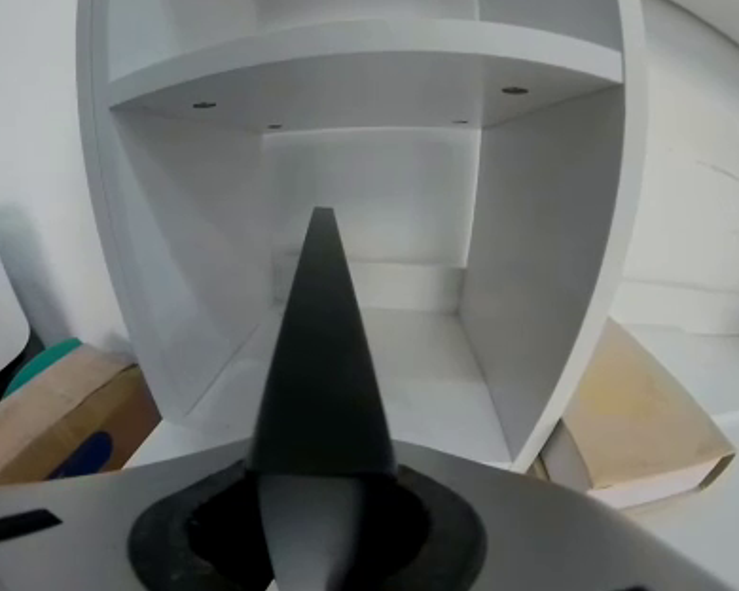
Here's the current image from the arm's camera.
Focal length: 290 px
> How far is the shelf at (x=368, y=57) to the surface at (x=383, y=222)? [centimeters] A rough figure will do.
26
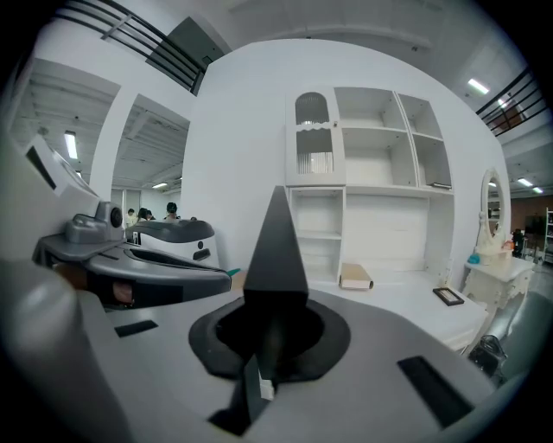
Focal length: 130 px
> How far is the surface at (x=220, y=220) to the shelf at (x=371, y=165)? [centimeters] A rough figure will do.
127
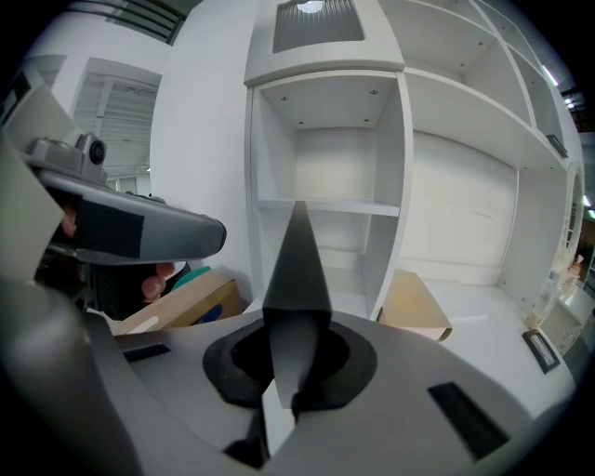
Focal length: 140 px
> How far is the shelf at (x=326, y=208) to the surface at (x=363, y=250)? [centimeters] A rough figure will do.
31
